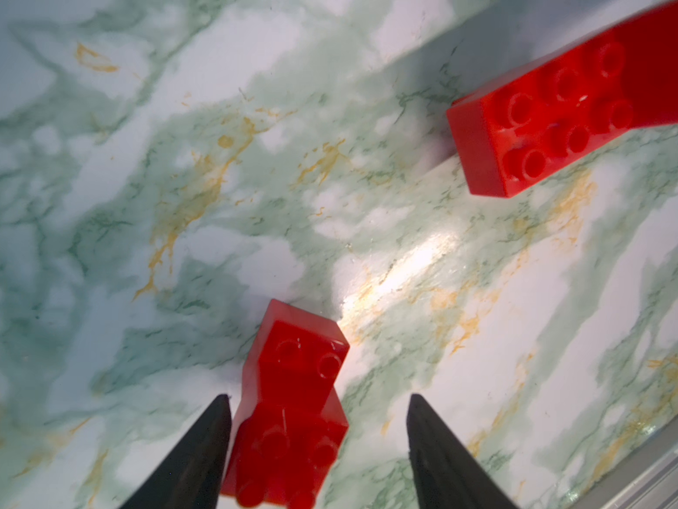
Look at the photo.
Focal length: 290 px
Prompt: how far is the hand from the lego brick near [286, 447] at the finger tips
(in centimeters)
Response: 1.6 cm

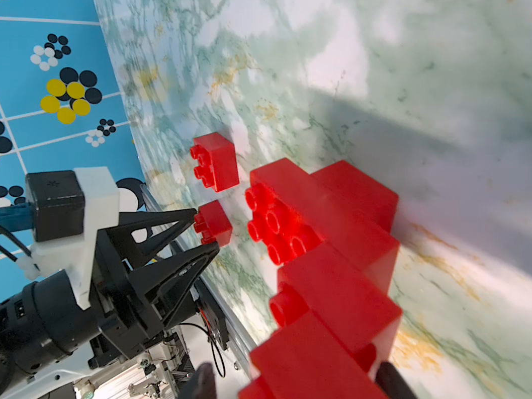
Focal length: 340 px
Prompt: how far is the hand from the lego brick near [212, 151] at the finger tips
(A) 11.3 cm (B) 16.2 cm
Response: B

